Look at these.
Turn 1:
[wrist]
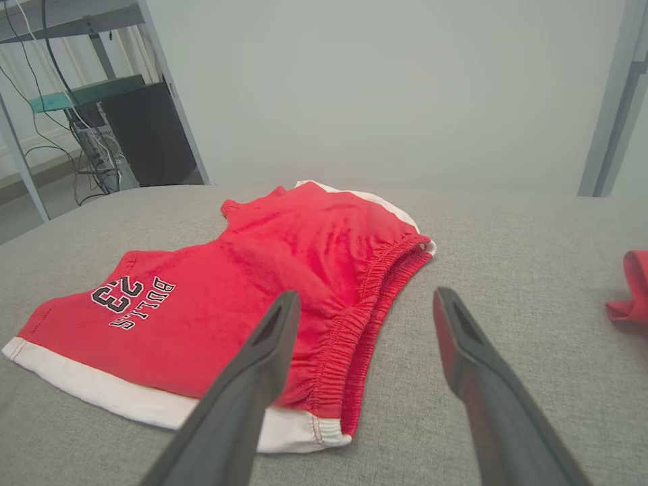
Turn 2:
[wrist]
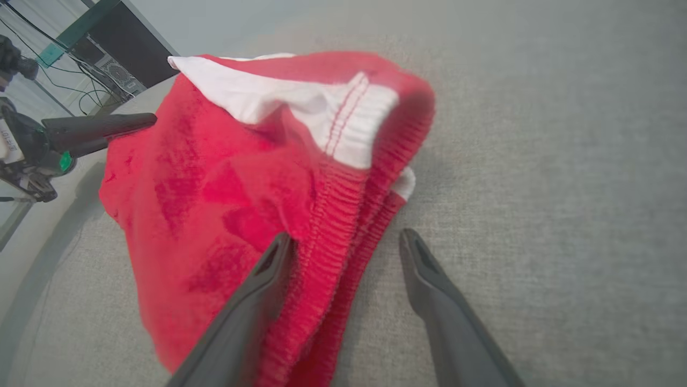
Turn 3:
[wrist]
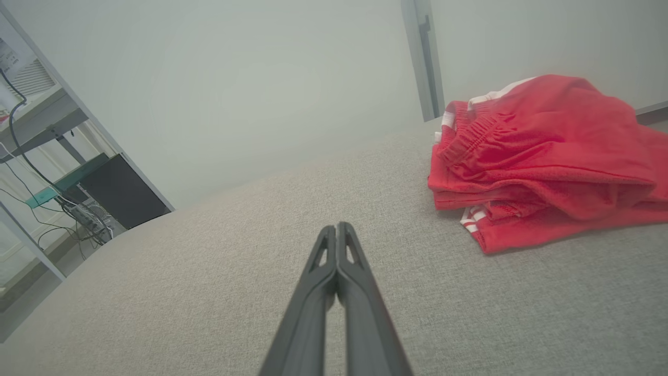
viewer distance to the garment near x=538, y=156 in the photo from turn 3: 0.20 meters
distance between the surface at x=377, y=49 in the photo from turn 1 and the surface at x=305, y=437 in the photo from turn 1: 0.72 meters
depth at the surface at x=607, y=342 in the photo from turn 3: 0.15 meters
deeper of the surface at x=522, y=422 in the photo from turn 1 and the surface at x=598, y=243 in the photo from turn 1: the surface at x=598, y=243 in the photo from turn 1
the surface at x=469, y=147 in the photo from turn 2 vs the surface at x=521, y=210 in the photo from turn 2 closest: the surface at x=521, y=210 in the photo from turn 2
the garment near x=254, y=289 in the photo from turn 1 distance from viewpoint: 0.30 meters
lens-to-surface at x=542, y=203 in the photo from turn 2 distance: 0.10 meters
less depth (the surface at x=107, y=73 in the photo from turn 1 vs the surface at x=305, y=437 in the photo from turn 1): the surface at x=305, y=437 in the photo from turn 1
